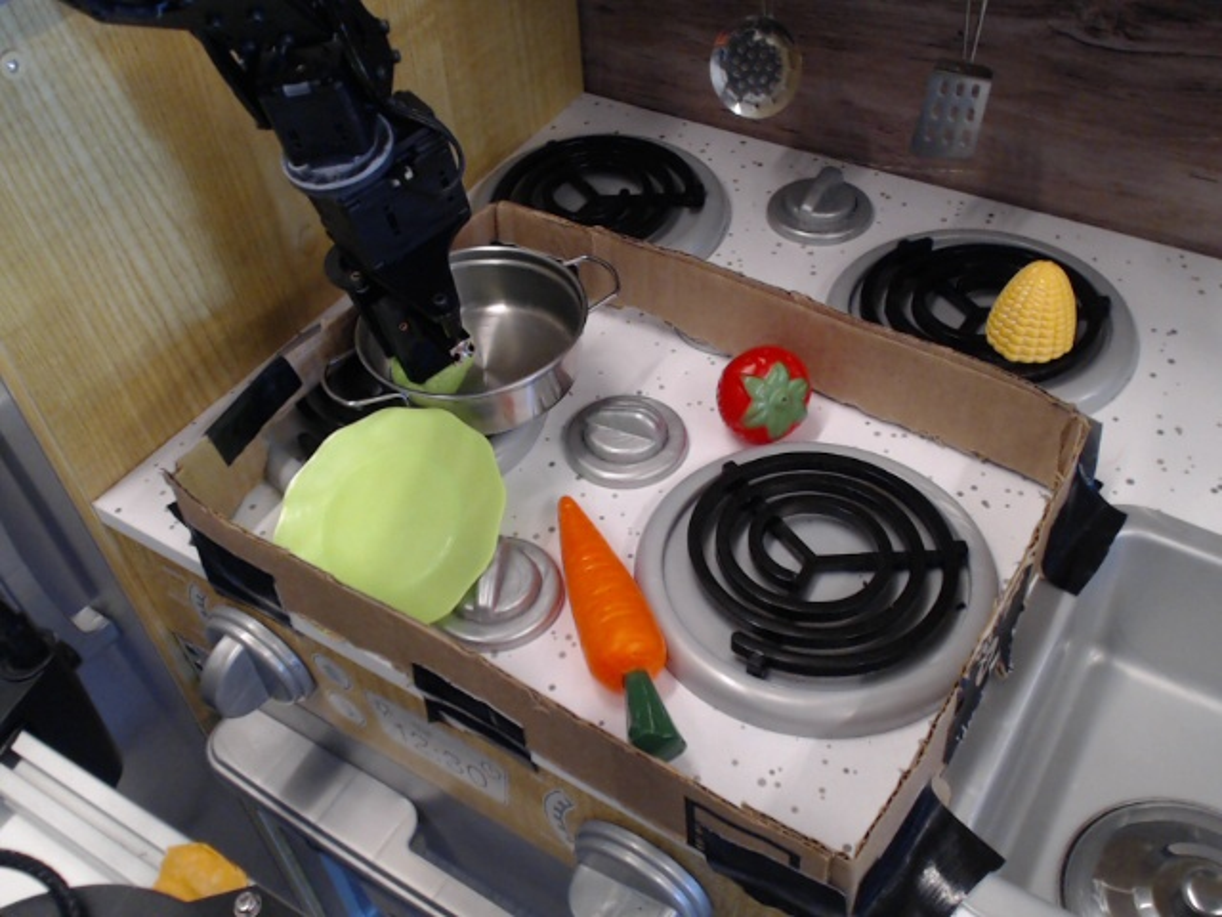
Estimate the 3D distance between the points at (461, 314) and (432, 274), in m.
0.034
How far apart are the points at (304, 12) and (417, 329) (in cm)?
13.4
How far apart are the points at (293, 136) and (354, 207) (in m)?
0.032
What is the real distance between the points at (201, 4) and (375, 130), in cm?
9.0
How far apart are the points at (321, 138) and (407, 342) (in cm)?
8.8
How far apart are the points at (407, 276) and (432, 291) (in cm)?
1.4
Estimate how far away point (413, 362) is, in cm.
45.9
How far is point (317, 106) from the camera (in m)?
0.378
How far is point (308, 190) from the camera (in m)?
0.397
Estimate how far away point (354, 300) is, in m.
0.471
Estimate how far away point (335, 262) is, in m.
0.460
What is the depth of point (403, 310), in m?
0.436
